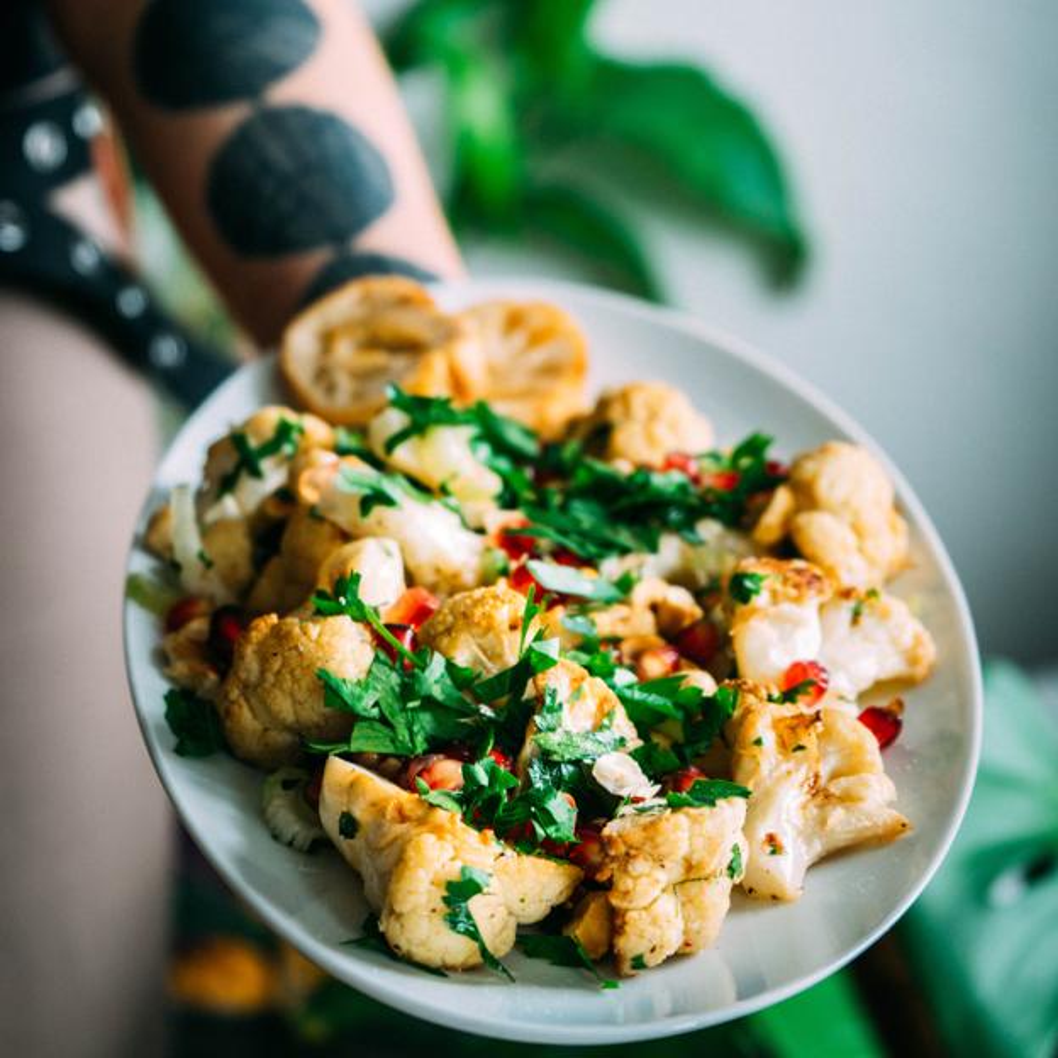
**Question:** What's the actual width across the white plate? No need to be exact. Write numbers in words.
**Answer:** twenty-two centimetres

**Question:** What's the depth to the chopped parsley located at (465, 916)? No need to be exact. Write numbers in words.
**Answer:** fifty-one centimetres

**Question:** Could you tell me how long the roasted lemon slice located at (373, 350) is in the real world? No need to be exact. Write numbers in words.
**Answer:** seven centimetres

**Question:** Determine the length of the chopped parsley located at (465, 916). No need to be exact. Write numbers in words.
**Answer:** three centimetres

